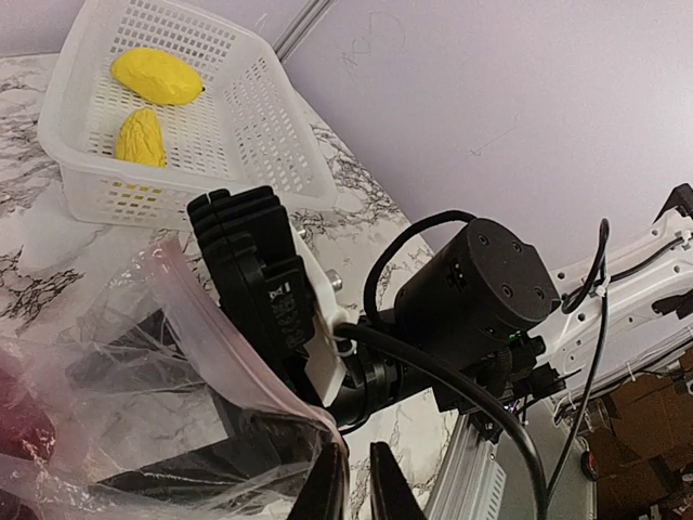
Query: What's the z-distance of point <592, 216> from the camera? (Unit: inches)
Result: ~22.6 in
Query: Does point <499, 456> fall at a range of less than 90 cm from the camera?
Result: yep
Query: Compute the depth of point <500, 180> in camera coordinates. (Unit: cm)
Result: ~63.1 cm
